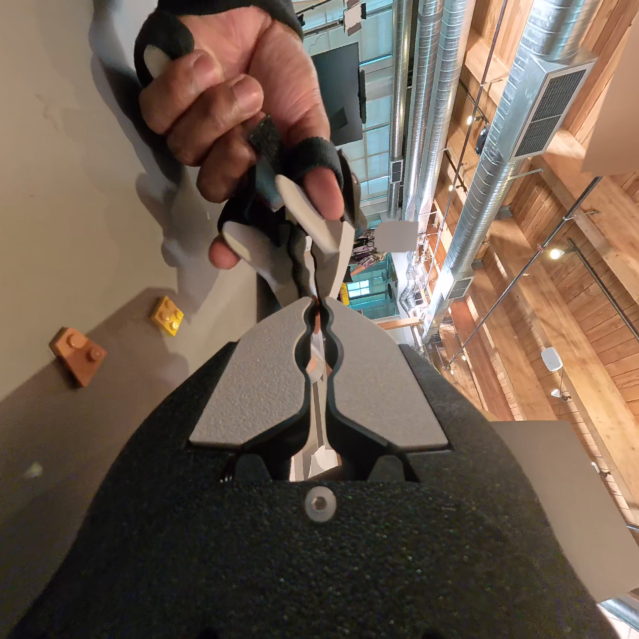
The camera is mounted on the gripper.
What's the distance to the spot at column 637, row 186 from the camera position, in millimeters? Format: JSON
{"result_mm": 2247}

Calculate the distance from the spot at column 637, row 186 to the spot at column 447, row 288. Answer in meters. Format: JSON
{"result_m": 2.492}

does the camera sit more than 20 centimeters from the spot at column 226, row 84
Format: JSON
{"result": false}

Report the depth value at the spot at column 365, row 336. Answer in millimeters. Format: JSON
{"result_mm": 99}

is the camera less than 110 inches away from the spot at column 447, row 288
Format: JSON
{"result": false}

